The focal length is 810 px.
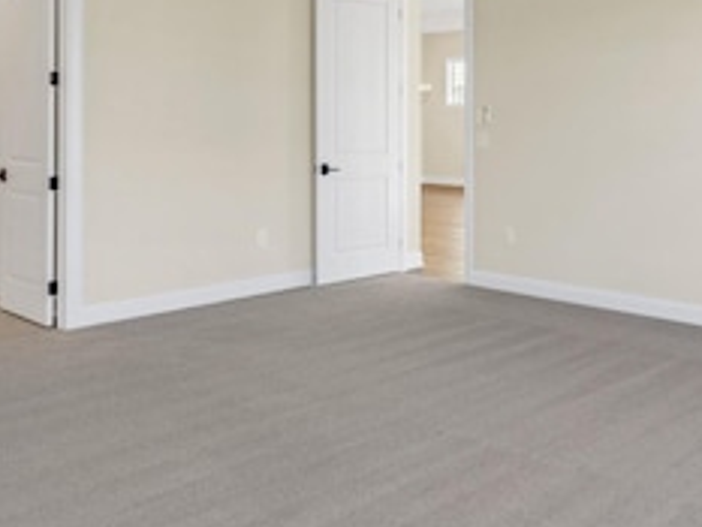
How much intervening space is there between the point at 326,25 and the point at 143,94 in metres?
1.44

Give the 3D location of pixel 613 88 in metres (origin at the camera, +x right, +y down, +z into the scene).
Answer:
(1.73, -1.14, 5.02)

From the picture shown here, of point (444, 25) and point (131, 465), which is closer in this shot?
point (131, 465)

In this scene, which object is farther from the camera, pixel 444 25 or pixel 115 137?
pixel 444 25

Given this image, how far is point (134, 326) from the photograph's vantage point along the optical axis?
5.50 metres

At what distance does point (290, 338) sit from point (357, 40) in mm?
2556

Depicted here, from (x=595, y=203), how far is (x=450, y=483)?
2.87 meters

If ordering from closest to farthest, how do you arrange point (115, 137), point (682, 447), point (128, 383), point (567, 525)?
point (567, 525)
point (682, 447)
point (128, 383)
point (115, 137)

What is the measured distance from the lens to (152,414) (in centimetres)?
393

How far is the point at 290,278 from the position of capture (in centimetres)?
641

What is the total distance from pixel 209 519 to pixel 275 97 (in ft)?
12.4

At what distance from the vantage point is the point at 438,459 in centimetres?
318

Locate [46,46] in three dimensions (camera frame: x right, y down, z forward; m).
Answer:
(-1.78, -1.36, 5.35)

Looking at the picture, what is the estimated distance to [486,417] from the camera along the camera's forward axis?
3.56m

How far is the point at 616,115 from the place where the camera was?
198 inches

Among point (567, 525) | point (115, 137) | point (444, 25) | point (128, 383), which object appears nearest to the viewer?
point (567, 525)

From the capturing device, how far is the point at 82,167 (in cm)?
541

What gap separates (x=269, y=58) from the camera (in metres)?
6.03

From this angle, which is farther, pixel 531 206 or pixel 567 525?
pixel 531 206

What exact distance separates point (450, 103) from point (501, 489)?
11.5 meters

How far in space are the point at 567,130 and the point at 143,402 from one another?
3.06 m

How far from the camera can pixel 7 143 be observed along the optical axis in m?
5.95

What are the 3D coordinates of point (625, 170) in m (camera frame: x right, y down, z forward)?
(1.79, -0.60, 5.03)
